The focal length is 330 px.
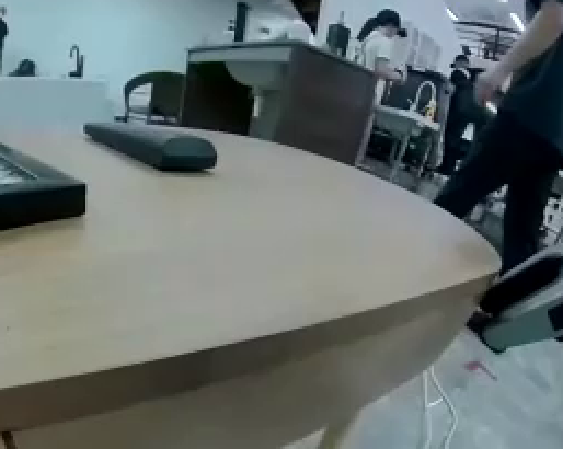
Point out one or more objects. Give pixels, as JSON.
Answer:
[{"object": "drawer", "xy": [213, 436]}]

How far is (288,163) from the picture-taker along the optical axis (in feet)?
1.358

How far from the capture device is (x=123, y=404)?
62 millimetres

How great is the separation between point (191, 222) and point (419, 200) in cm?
37.4

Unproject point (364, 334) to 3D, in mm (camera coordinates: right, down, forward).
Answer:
(33, 39, 128)

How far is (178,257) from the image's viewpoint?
114 millimetres

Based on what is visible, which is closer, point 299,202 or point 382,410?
point 299,202

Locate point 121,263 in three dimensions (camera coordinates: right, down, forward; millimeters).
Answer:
(-50, 12, 98)

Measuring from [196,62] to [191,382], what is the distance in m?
1.795

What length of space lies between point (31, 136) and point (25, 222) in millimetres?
248

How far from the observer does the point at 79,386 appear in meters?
0.053

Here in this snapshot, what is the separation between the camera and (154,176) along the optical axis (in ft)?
0.692

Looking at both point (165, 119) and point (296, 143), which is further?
point (165, 119)

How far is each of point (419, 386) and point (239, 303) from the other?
0.940 meters

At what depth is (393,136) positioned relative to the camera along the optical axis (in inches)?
135.39

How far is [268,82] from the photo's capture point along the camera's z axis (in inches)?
54.39

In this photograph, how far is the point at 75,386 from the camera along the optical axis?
5.2cm

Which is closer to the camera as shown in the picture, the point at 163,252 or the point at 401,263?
the point at 163,252
